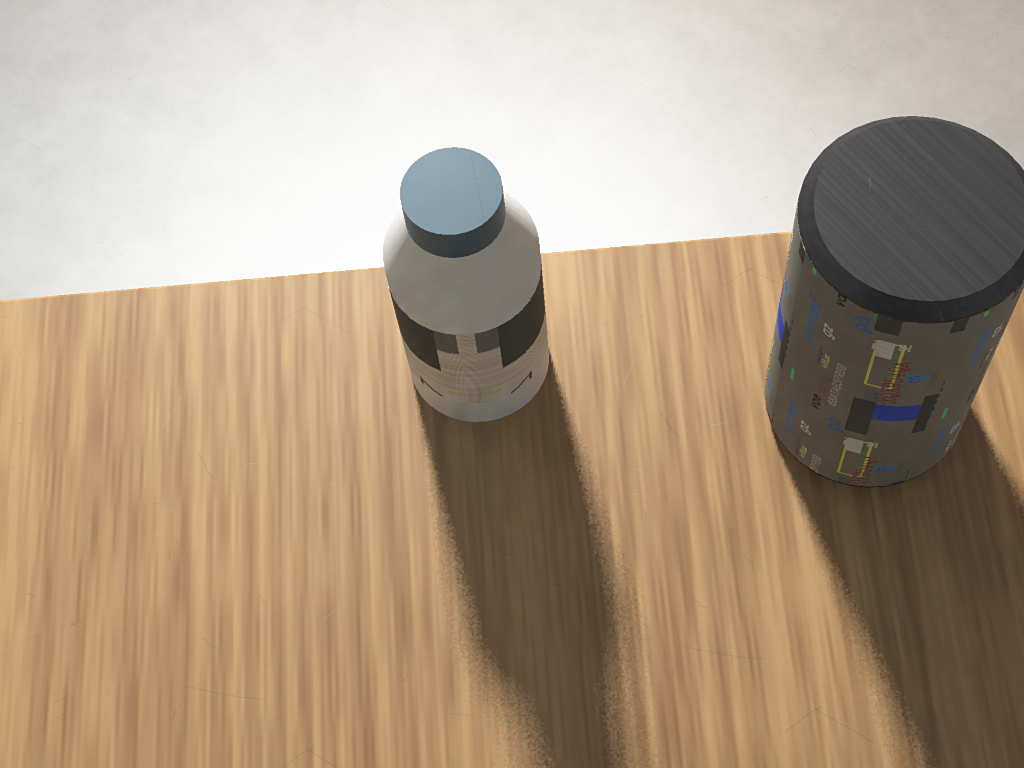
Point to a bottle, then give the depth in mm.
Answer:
(467, 287), 486 mm

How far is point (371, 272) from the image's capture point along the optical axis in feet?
1.93

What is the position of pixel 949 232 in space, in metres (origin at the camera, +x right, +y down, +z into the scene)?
(0.118, -0.041, 0.441)

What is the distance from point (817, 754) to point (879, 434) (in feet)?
0.33

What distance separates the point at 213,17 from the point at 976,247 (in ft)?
4.88

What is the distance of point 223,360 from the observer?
57.5 cm

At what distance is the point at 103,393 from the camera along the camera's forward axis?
0.57 meters

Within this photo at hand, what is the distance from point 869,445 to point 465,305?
0.435 ft

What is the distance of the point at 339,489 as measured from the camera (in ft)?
1.81

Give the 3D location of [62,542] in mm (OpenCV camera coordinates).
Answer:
(-150, 53, 548)

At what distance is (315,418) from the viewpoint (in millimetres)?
563

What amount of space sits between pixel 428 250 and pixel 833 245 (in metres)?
0.12

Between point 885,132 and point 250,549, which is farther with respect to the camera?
point 250,549

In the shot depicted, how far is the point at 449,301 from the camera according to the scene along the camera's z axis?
489 millimetres

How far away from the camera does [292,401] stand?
1.859 ft

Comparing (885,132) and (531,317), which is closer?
(885,132)

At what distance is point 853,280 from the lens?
0.44 m
